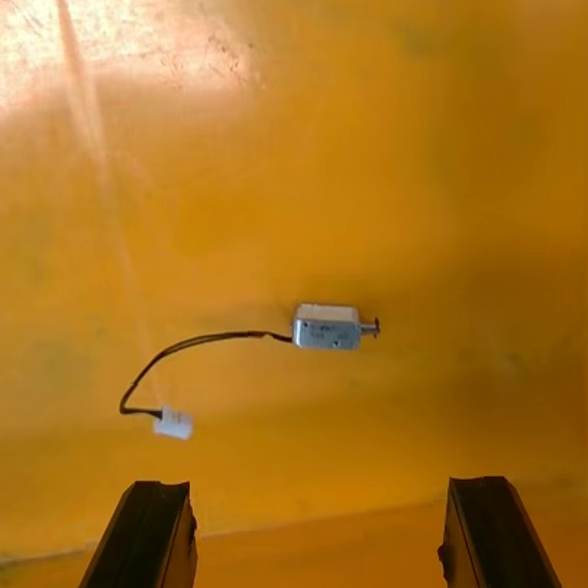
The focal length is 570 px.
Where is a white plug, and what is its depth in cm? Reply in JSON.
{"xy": [170, 423], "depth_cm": 19.9}
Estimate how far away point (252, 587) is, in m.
0.195
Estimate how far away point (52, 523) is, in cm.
20.9
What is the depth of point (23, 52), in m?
0.158
